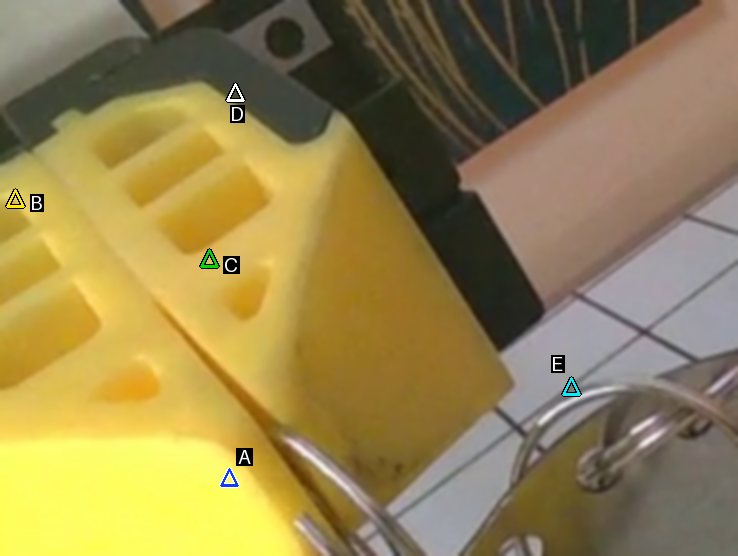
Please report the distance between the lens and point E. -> It's roughly 68.8 cm from the lens.
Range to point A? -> Approximately 8.6 cm.
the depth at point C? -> Roughly 10.1 cm from the viewpoint.
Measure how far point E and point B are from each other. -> Roughly 59.2 cm.
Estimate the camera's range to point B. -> The camera is 12.4 cm from point B.
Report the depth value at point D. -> Approximately 12.8 cm.
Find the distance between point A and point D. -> Best guess: 5.5 cm.
